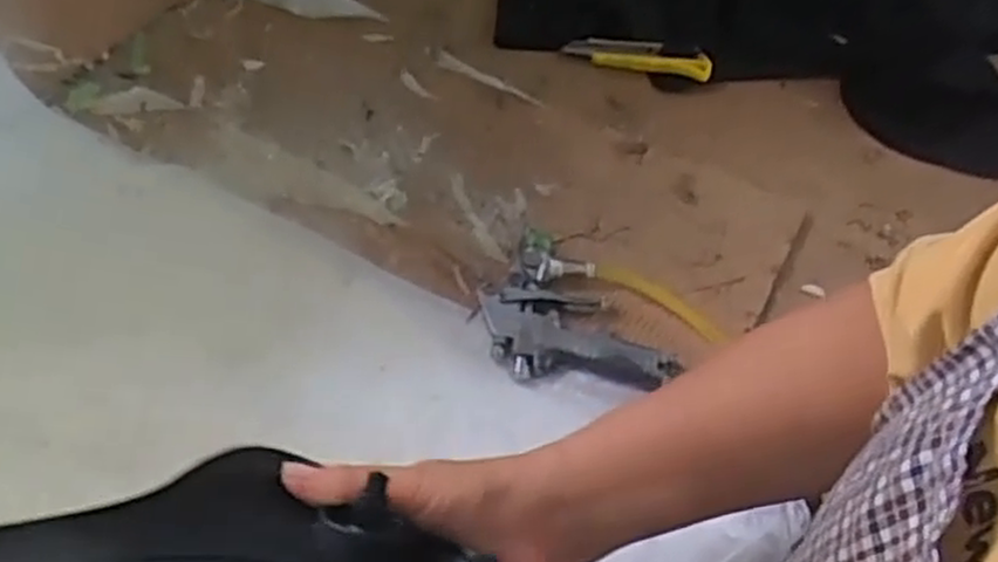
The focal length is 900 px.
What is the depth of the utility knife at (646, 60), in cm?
93.4
